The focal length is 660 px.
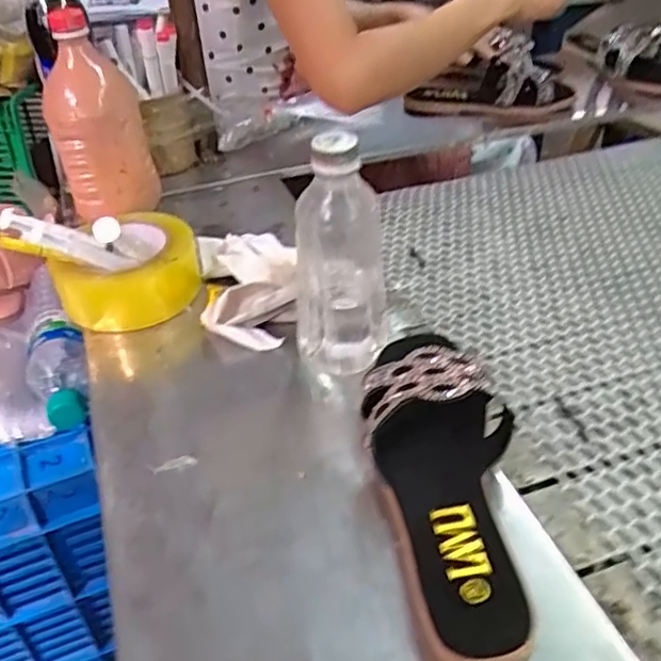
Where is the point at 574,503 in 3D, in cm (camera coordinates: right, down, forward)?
(16.1, 11.5, 44.0)

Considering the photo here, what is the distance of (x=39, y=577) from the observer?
0.63m

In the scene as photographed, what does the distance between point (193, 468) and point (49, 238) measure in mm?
225

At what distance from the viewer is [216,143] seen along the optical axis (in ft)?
2.68

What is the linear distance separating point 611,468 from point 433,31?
1.633ft

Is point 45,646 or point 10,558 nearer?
point 10,558

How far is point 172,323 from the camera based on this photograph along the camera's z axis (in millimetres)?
570

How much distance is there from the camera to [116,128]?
62.8 centimetres

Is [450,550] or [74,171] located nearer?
[450,550]

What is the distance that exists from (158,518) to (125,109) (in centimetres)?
40.9

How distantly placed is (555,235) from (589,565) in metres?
0.41

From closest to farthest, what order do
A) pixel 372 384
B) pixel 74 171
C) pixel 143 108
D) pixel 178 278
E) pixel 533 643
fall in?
1. pixel 533 643
2. pixel 372 384
3. pixel 178 278
4. pixel 74 171
5. pixel 143 108

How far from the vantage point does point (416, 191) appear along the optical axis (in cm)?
82.4

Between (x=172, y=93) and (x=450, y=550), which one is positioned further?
(x=172, y=93)

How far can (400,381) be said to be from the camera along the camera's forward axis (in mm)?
421

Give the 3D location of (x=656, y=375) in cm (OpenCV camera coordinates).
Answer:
(26.1, 3.6, 53.2)

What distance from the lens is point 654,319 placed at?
1.950ft

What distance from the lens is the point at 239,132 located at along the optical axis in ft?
2.71

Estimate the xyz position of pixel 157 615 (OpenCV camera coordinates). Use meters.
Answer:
(-0.094, 0.155, 0.362)

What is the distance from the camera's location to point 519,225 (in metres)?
0.74

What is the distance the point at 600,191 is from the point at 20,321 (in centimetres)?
68.5

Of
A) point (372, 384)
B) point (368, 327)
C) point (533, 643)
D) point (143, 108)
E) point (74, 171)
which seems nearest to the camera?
point (533, 643)

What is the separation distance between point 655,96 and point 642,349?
55.8 centimetres
